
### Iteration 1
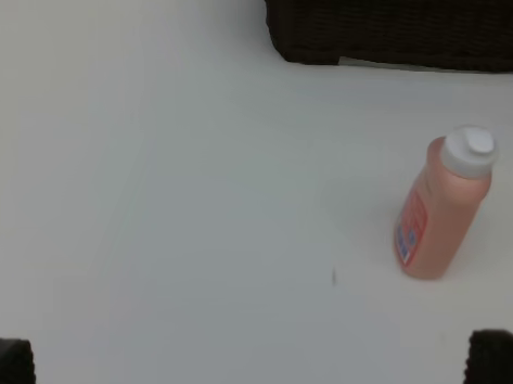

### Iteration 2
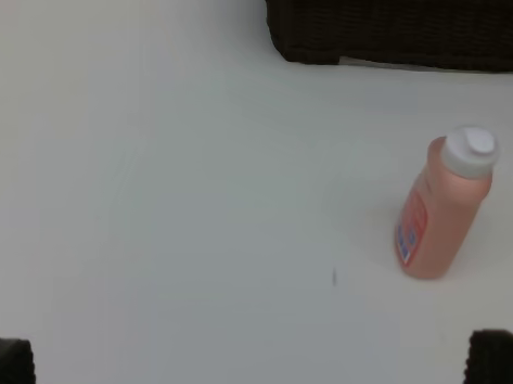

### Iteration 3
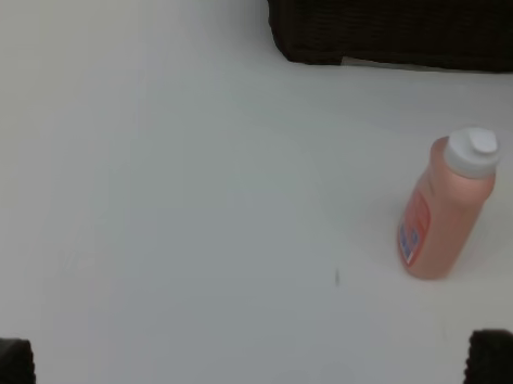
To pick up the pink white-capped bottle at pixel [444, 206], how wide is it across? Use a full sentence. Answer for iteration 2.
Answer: The width across the pink white-capped bottle at pixel [444, 206] works out to 3.8 centimetres.
